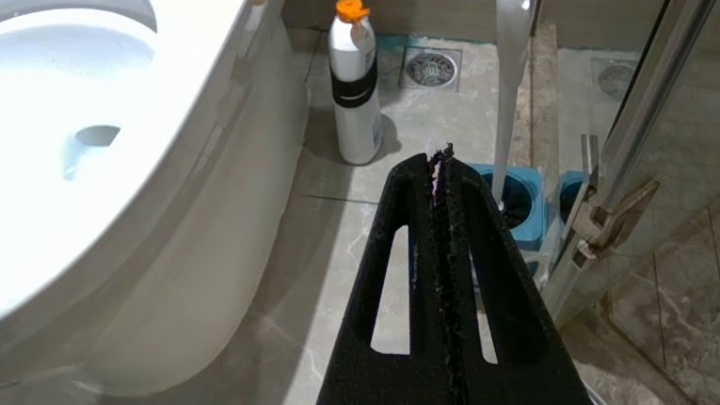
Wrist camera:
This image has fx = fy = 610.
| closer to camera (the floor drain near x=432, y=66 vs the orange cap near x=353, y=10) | the orange cap |
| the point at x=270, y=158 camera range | 810 mm |
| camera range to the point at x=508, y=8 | 456 mm |
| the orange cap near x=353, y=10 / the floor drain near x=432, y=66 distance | 353 mm |
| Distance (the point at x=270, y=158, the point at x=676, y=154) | 527 mm |
